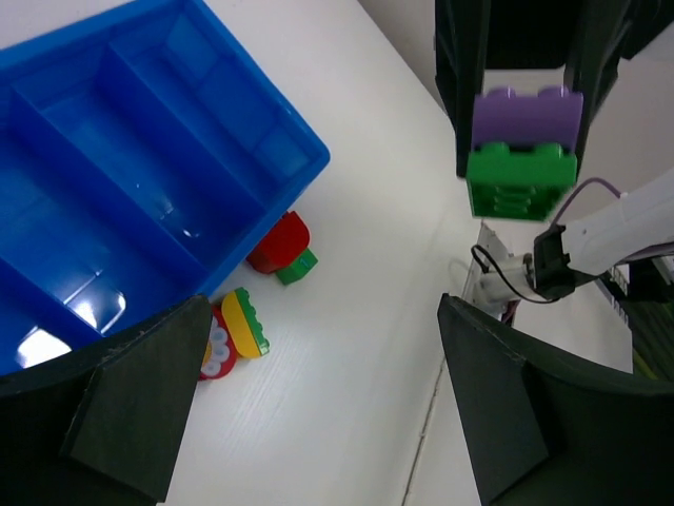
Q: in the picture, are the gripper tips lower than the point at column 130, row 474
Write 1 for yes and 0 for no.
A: 0
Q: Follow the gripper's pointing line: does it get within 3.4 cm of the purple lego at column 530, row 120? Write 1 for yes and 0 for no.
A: 0
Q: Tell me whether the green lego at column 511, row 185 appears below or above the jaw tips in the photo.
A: above
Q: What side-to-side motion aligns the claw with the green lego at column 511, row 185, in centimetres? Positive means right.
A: 6.2
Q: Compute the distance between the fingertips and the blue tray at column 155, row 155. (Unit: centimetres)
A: 30.5
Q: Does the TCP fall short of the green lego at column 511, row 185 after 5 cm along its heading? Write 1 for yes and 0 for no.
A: 0
